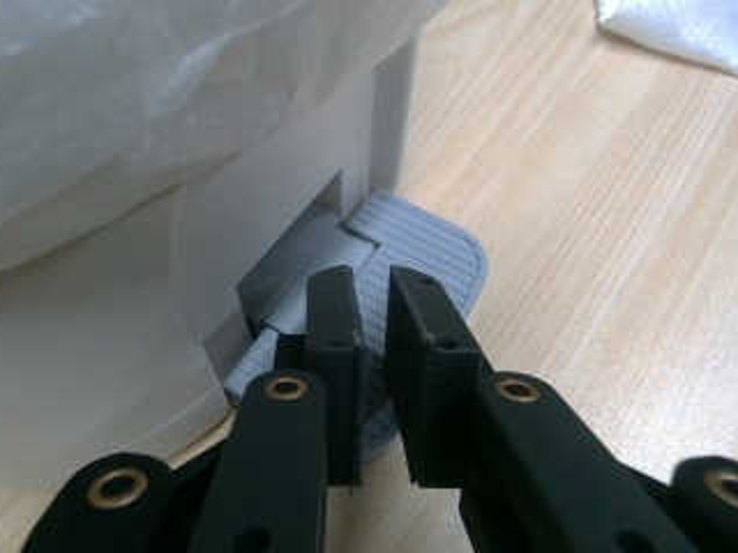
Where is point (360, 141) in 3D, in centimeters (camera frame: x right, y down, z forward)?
(-0.2, -2.8, 10.3)

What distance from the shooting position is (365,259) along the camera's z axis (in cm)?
11.6

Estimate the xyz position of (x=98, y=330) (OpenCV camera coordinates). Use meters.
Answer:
(-0.033, 0.007, 0.057)

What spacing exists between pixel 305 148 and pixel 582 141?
0.127 metres

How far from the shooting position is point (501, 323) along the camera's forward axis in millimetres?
133

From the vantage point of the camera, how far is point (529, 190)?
0.163m

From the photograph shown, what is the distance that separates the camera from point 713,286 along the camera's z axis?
14.0cm

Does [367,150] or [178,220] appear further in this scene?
[367,150]

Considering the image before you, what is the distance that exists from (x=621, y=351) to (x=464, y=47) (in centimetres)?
14.6

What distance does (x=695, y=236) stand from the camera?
151mm

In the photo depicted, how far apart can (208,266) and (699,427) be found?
112 millimetres

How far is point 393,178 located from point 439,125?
0.208 feet

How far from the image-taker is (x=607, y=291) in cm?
13.9

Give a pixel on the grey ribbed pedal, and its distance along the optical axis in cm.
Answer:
(425, 247), 11.7 cm

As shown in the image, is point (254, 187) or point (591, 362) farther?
point (591, 362)

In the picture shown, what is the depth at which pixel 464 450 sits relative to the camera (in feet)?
0.245

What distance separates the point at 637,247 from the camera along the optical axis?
148 mm
